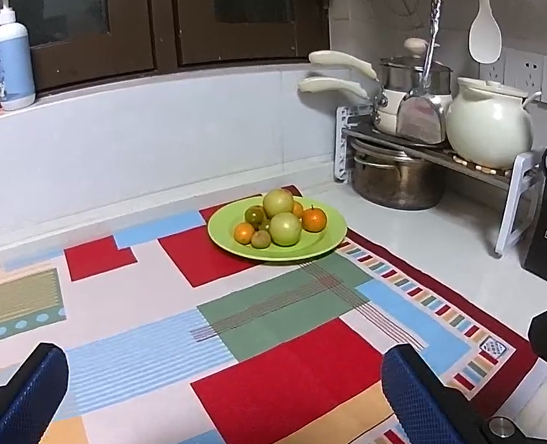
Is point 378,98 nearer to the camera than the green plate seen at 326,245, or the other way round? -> The green plate seen at 326,245
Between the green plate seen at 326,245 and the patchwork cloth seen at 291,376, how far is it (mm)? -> 238 mm
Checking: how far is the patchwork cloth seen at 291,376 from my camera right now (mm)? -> 357 mm
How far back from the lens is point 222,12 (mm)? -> 642 mm
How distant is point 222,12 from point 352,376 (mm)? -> 642 mm
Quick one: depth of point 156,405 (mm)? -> 316 mm
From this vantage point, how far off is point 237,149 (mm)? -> 692 mm
